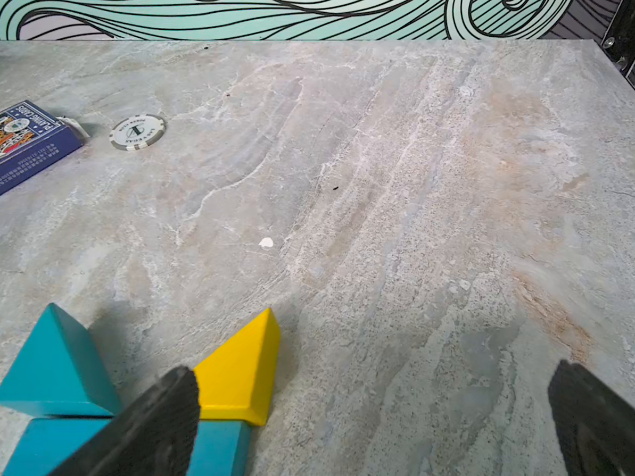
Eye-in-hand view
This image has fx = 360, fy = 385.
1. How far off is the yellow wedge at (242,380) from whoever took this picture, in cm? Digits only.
16.0
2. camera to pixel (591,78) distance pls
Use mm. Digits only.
302
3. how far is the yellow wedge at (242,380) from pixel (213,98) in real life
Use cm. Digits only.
25.2
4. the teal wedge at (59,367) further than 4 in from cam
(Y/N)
Y
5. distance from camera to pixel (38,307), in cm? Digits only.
21.9
